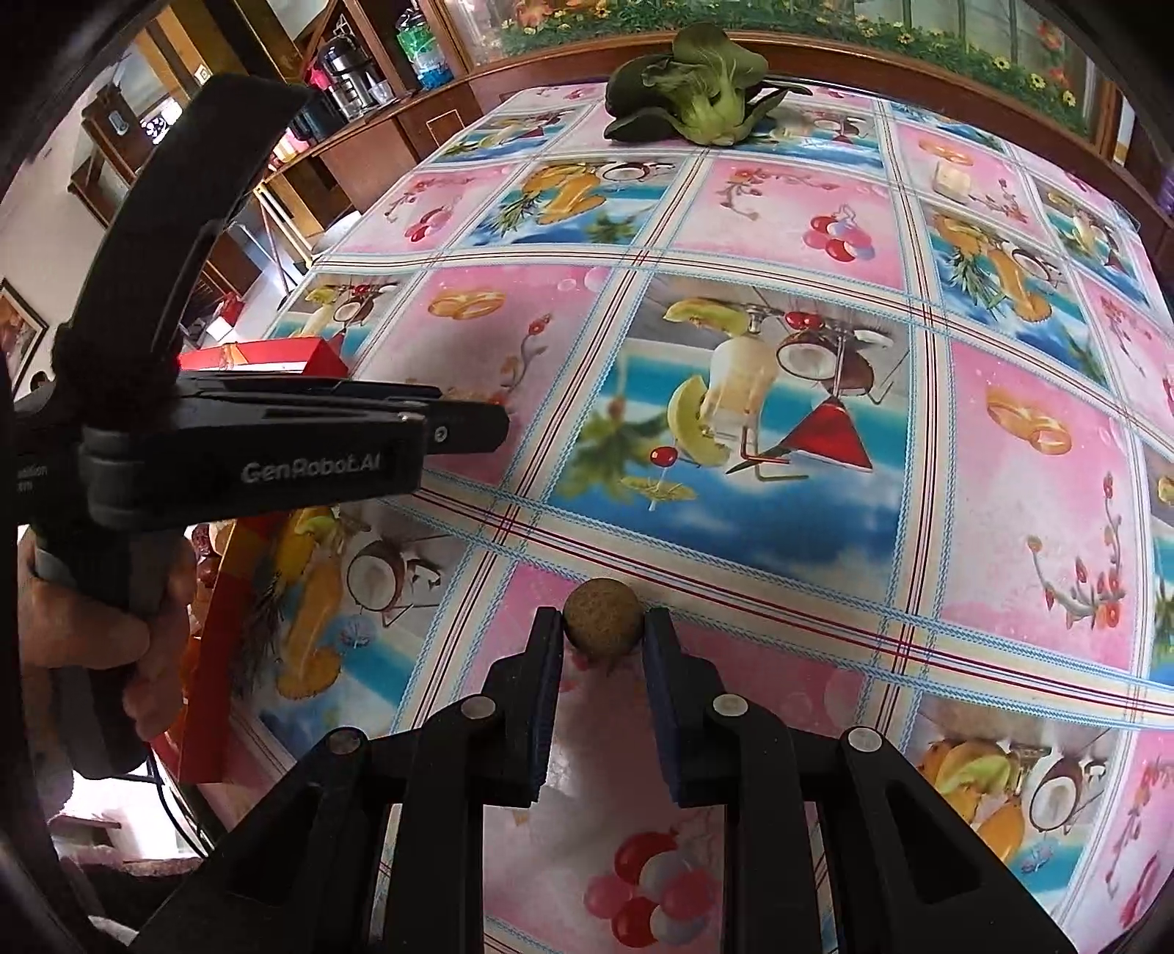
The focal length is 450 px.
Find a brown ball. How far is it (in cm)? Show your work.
Position in the image: (601, 610)
Endpoints: (603, 578), (603, 660)
Apparent span = 660 - 578 = 82 px
Physical span ≈ 2.2 cm
Distance from the camera = focal length × physical span / apparent span = 450 × 2.2 / 82 = 12.1 cm
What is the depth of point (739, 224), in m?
0.20
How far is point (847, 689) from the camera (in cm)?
11.4
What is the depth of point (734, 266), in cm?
19.0
